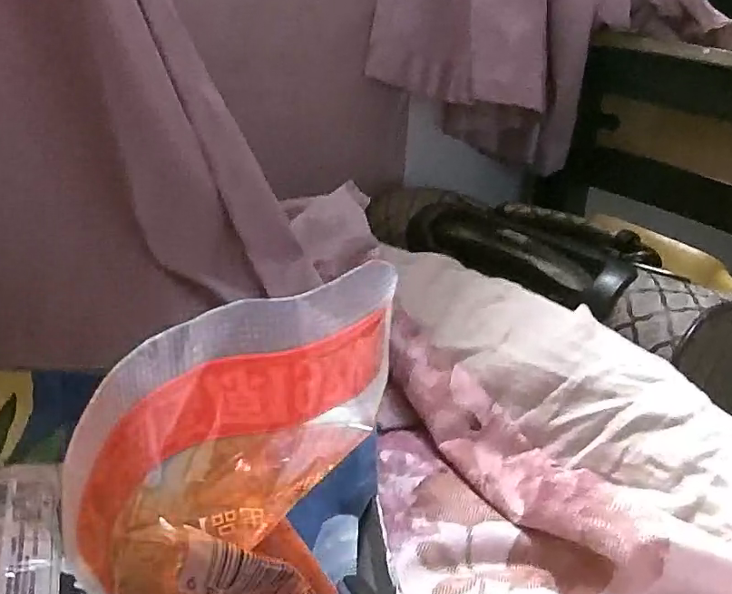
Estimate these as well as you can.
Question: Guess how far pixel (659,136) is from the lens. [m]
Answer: 0.712

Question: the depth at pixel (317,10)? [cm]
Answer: 61.5

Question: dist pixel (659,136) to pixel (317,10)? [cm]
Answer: 39.4

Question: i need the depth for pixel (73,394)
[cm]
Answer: 34.7

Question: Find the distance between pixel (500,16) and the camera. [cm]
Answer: 61.2

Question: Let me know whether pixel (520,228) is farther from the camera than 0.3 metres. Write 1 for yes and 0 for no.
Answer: 1

